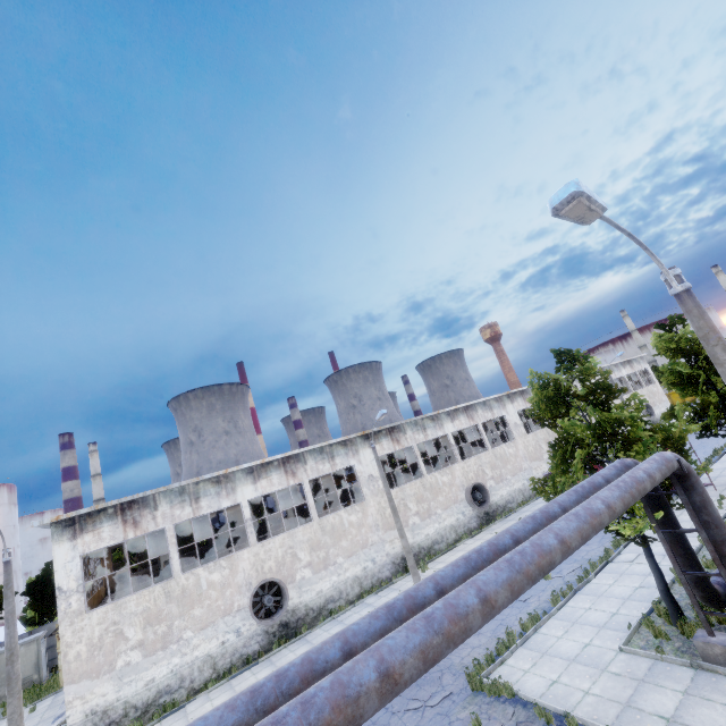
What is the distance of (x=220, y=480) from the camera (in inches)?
867

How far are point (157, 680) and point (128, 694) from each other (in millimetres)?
1146

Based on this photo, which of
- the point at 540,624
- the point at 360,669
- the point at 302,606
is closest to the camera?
the point at 360,669

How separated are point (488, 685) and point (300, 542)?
14.0 meters

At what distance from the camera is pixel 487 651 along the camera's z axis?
43.7 ft

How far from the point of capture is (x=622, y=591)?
46.5 ft

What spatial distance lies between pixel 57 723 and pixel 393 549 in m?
20.7

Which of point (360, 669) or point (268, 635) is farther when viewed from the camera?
point (268, 635)

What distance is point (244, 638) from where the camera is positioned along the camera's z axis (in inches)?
770

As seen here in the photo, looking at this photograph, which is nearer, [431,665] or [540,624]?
[431,665]

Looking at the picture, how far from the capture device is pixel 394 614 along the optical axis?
578 cm

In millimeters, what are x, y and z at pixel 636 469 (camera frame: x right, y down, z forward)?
(6869, 2659, 9102)

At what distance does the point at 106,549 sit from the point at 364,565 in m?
24.4

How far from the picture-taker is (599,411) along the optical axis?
12078 mm

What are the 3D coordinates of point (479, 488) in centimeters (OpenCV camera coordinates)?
(999, 1077, 3119)

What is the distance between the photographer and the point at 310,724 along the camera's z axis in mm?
3883

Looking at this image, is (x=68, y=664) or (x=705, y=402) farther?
(x=705, y=402)

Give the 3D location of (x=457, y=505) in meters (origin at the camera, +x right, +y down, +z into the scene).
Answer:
(7.69, 11.56, 29.47)

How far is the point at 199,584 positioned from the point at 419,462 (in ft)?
55.9

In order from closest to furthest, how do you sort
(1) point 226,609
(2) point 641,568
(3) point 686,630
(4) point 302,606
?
(3) point 686,630 < (2) point 641,568 < (1) point 226,609 < (4) point 302,606

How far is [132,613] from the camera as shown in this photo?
17859 millimetres

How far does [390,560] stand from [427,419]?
11.5 m

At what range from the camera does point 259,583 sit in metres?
20.2
